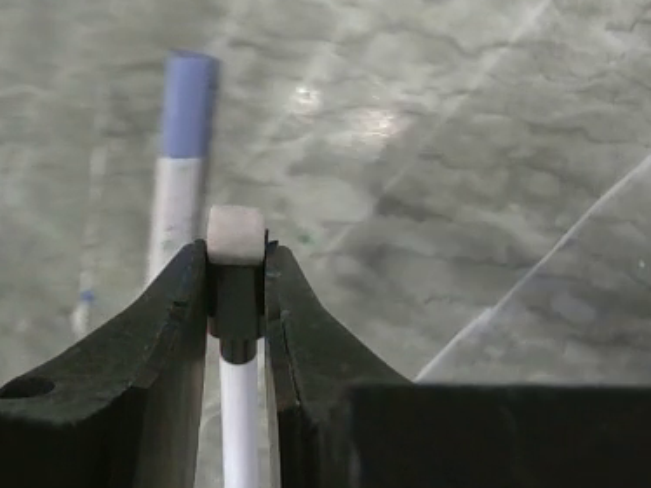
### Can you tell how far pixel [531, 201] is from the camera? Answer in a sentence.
Pixel [531, 201] sits 16.7 cm from the camera.

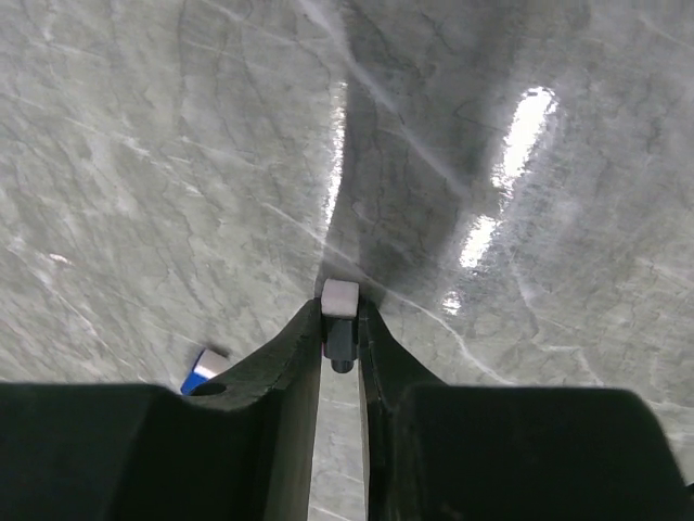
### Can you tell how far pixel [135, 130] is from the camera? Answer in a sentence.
Pixel [135, 130] sits 11.9 cm from the camera.

